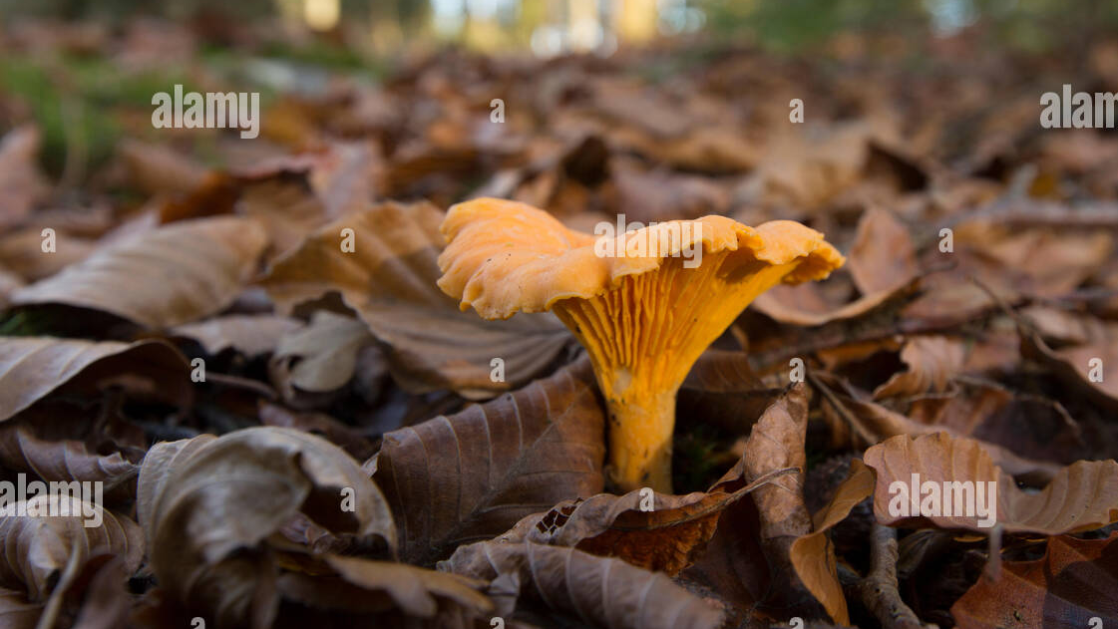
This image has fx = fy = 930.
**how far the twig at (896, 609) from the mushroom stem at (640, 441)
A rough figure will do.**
5 centimeters

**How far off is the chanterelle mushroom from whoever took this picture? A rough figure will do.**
13 centimeters

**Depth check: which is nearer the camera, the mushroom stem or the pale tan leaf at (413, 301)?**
The mushroom stem

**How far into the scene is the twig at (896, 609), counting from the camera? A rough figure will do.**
12 centimeters

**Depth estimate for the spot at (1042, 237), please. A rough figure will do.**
24 centimeters

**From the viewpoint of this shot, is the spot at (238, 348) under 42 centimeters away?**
Yes

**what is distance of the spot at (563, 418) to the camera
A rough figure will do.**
15 centimeters

